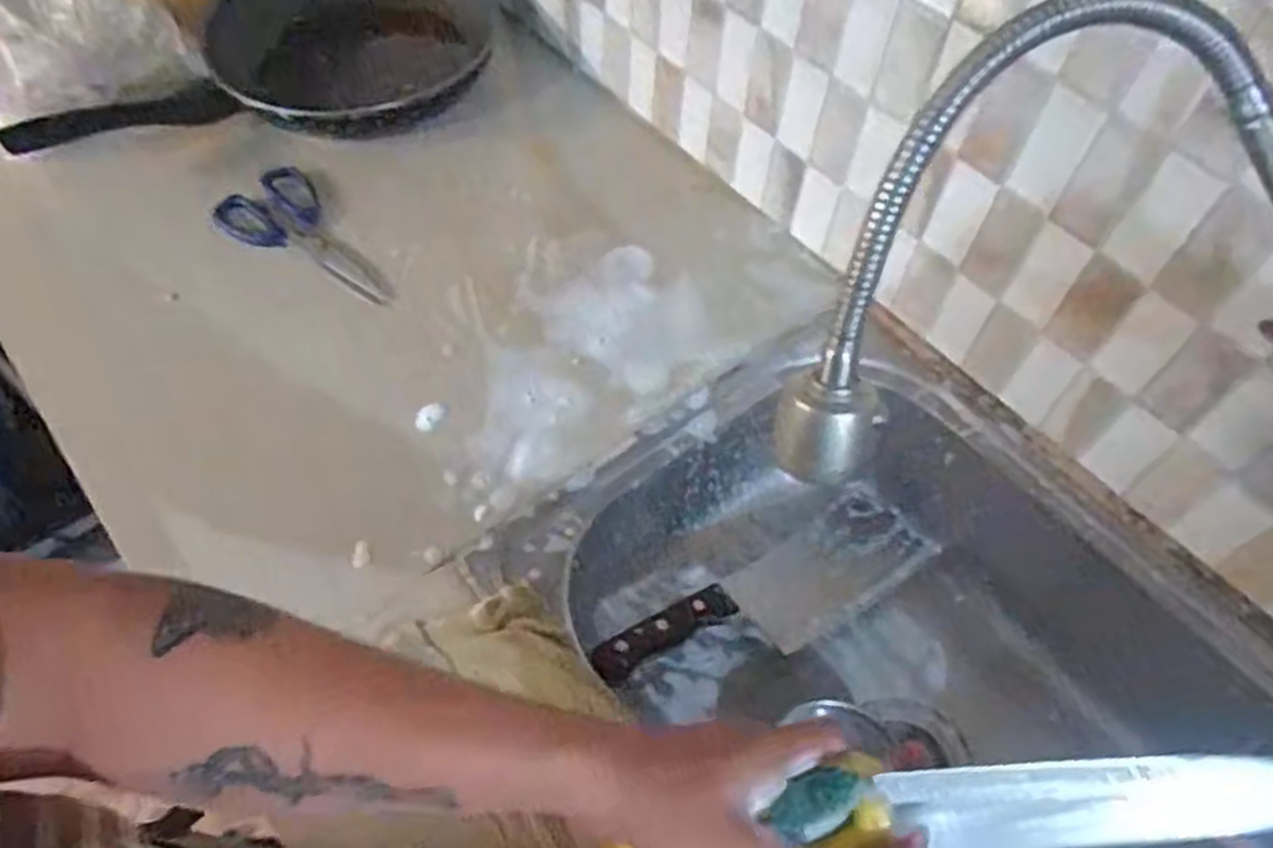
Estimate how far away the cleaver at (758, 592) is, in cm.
68.1
